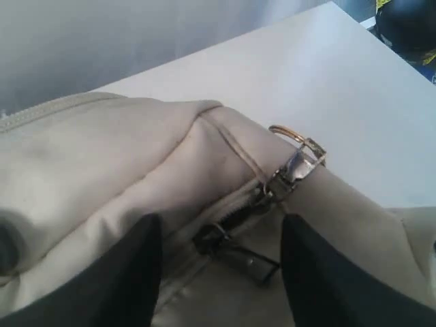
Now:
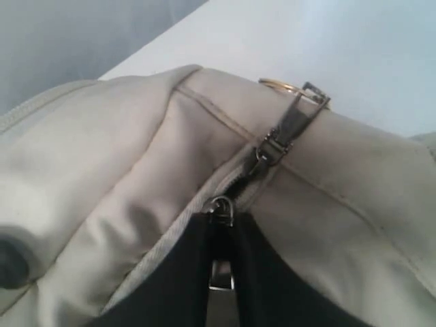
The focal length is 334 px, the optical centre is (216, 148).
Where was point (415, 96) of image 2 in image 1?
[383, 174]
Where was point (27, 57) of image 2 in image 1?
[30, 56]
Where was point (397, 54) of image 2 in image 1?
[373, 133]
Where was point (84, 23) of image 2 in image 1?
[94, 38]
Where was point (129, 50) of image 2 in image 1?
[128, 72]
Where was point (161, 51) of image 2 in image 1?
[160, 80]
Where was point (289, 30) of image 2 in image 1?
[282, 90]
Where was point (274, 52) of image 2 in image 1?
[266, 106]
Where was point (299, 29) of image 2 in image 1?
[291, 91]
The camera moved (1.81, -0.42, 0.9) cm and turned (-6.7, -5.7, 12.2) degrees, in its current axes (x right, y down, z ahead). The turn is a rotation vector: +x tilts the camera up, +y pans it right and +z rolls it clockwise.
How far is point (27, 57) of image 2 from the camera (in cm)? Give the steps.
Match in image 1: (30, 56)
Lens distortion: small
With the camera's turn undone = (30, 56) rotated by (6.7, 5.7, -12.2) degrees = (47, 57)
Disparity in x = 47 − 27 = 20 px
Pixels from centre = 47 − 216 = -169 px
Depth = (focal length × move right − pixels from centre × move ahead) / disparity = (334 × 1.81 − (-169) × 0.9) / 20 = (604.54 − (-152.1)) / 20 = 756.64 / 20 = 37.8 cm
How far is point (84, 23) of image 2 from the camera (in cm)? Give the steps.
Match in image 1: (94, 38)
Lens distortion: small
With the camera's turn undone = (94, 38) rotated by (6.7, 5.7, -12.2) degrees = (102, 23)
Disparity in x = 102 − 84 = 18 px
Pixels from centre = 102 − 216 = -114 px
Depth = (focal length × move right − pixels from centre × move ahead) / disparity = (334 × 1.81 − (-114) × 0.9) / 18 = (604.54 − (-102.6)) / 18 = 707.14 / 18 = 39.3 cm
